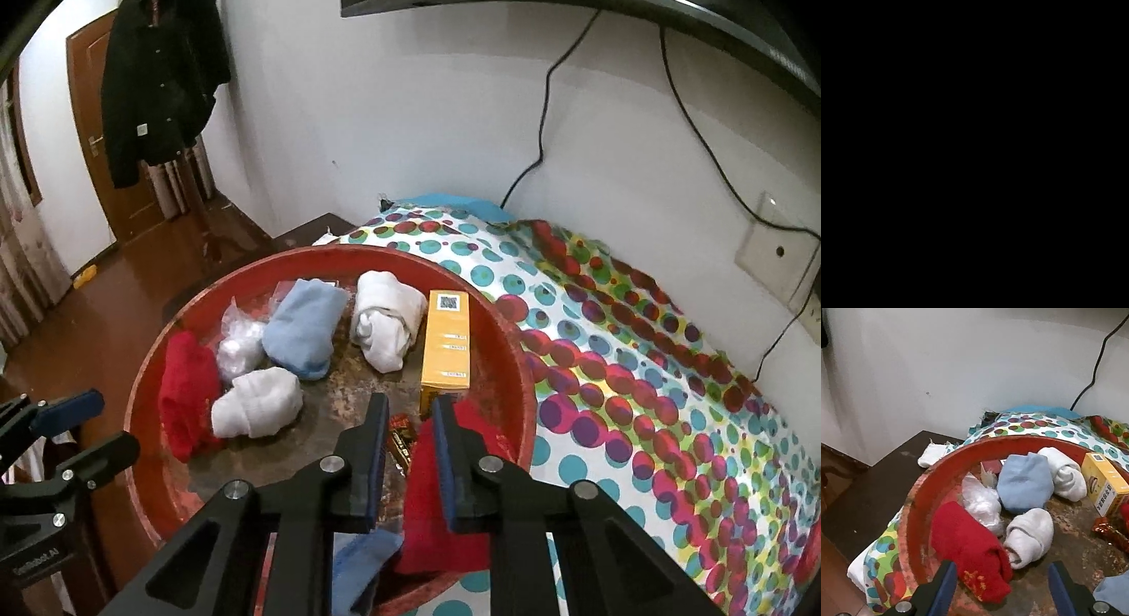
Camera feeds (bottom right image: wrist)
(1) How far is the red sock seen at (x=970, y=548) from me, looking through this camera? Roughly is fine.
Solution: about 0.16 meters
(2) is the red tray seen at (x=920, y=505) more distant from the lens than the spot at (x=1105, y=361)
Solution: no
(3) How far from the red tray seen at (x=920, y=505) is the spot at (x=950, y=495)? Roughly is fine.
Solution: about 0.06 meters
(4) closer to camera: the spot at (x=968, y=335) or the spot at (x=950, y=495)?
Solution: the spot at (x=950, y=495)
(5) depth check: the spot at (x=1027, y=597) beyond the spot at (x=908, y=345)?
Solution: no
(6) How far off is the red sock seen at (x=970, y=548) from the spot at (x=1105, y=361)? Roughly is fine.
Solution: about 0.46 meters
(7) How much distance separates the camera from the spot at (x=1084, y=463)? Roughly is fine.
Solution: about 0.30 meters
